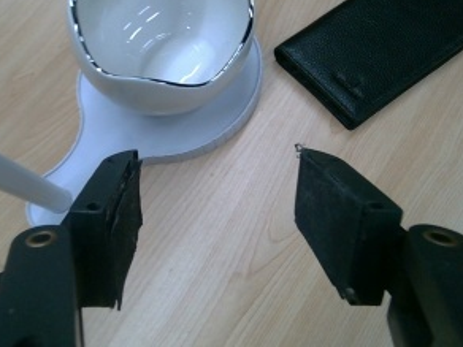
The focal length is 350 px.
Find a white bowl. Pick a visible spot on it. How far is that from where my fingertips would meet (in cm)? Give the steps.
Where the fingertips would meet: pixel (213, 179), depth: about 11.4 cm
White bowl: pixel (162, 18), depth: about 30.2 cm
Forward = object depth - fingertip depth = 30.2 - 11.4 = 18.8 cm
Right of the fingertips: about -2.9 cm
Down from the fingertips: about -13.0 cm
Total distance = sqrt(forward^2 + right^2 + down^2) = sqrt(18.8^2 + (-2.9)^2 + (-13.0)^2) = 23.0 cm
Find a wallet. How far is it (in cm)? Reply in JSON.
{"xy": [392, 34], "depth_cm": 27.8}
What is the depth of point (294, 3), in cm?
32.6
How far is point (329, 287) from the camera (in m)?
0.230
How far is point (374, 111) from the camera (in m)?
0.263
